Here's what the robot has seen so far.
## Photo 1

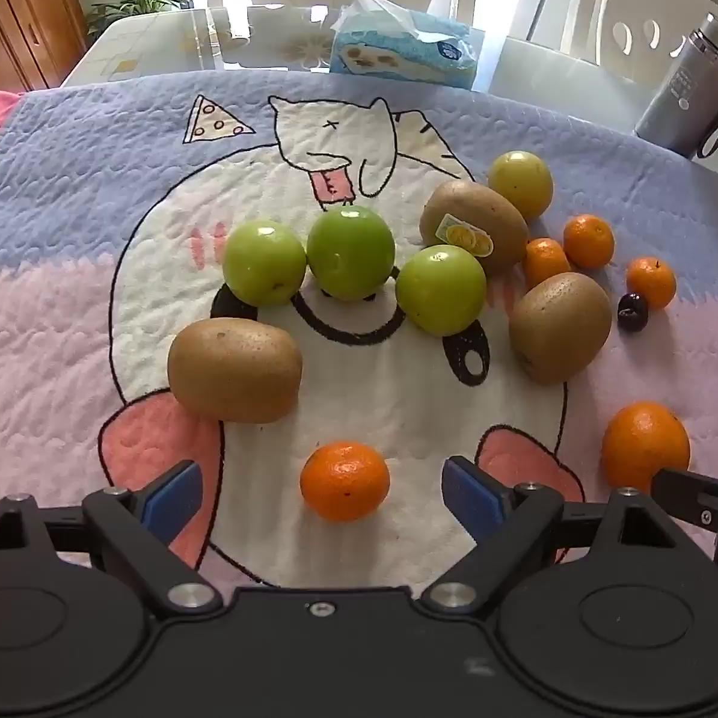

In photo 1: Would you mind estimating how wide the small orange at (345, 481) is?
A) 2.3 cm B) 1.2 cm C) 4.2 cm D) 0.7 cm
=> C
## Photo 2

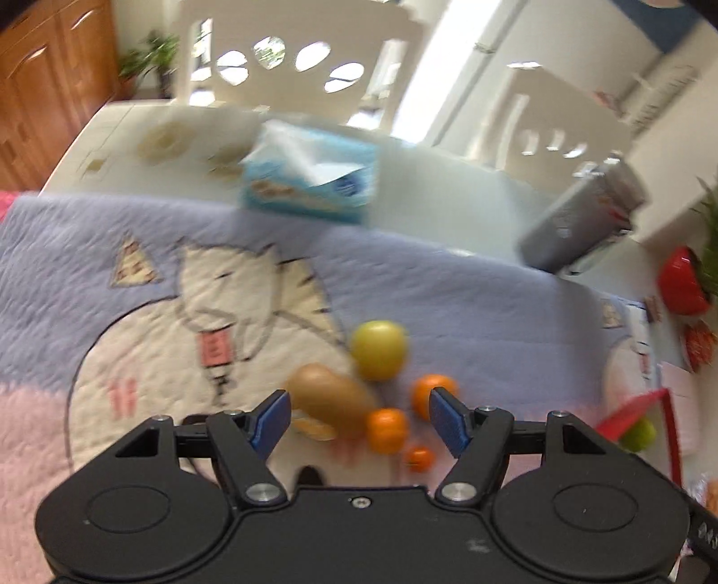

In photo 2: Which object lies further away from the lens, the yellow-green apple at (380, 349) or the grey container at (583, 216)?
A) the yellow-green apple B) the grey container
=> B
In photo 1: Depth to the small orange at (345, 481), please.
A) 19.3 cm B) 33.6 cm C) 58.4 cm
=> A
